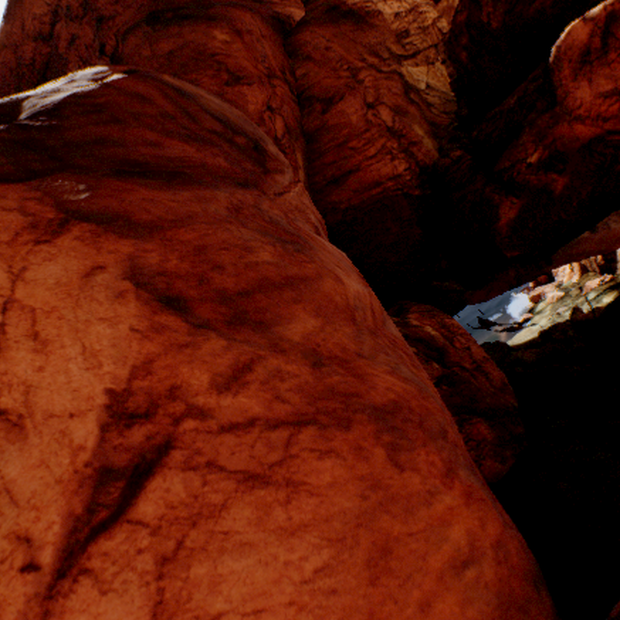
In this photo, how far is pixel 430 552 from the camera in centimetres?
685

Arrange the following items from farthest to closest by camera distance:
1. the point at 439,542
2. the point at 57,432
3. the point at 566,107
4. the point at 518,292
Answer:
the point at 518,292 → the point at 566,107 → the point at 439,542 → the point at 57,432

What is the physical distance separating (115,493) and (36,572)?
3.87ft

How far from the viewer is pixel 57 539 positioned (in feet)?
18.6

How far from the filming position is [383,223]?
2021 centimetres

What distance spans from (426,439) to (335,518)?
2127mm

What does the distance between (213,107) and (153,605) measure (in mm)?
11548

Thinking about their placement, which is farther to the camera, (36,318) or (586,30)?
(586,30)

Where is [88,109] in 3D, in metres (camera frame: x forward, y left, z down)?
(9.97, 5.06, -4.58)

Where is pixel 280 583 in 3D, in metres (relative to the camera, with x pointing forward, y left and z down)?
(5.93, 0.39, 3.49)

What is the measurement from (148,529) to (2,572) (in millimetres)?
1744

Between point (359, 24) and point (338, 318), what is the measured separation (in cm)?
1897

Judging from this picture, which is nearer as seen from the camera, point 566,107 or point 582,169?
point 566,107

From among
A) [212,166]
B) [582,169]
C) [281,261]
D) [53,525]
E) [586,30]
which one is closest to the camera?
[53,525]

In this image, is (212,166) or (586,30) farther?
(586,30)

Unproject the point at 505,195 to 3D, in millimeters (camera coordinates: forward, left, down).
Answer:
(16353, -6941, -4127)

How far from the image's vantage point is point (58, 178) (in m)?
8.15

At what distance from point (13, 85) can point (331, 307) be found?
2785 centimetres

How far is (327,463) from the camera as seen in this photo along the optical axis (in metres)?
6.82

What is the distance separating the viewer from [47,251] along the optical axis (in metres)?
7.14

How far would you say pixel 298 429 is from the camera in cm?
703

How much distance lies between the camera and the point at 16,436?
6.29m

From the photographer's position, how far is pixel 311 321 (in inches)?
331
